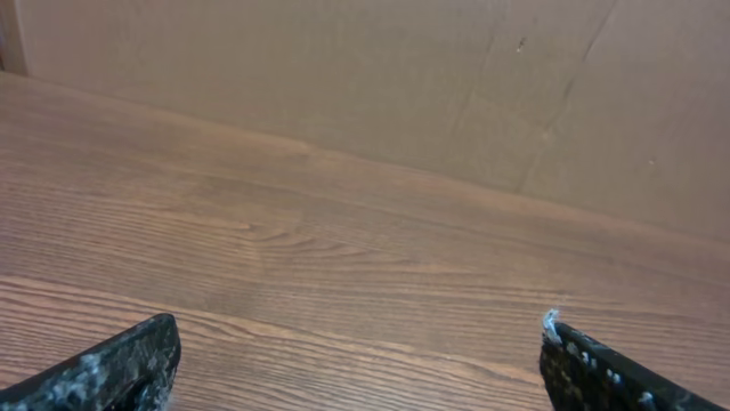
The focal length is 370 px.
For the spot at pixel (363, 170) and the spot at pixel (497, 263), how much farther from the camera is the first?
Roughly 12.8 cm farther from the camera.

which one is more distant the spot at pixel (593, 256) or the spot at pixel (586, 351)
The spot at pixel (593, 256) is the more distant one.

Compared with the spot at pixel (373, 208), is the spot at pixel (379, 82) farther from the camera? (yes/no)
yes

